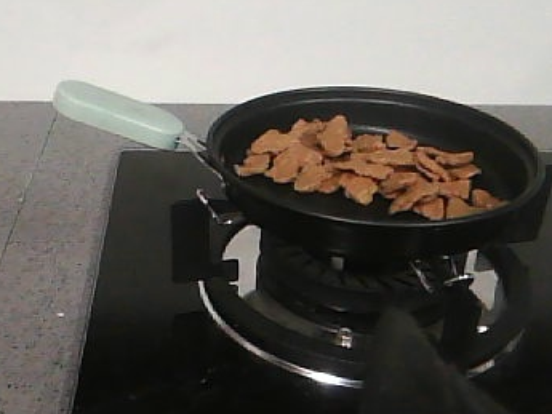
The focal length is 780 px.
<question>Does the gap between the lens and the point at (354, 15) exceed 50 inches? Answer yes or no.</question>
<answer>no</answer>
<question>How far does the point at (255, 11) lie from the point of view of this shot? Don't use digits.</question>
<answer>twenty-five inches</answer>
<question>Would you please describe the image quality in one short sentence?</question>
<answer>The image is somewhat grainy and soft, but the main objects are easy to make out.</answer>
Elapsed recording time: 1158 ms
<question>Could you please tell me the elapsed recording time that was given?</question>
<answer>1158 ms</answer>
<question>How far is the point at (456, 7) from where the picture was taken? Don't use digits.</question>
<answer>twenty-six inches</answer>
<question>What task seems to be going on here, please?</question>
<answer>Cooking food in a pan</answer>
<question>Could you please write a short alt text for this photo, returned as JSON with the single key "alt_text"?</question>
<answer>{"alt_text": "A black pan with a pale green handle holding brown pieces of food on a black gas stove."}</answer>
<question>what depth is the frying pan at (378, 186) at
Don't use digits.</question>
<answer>sixteen inches</answer>
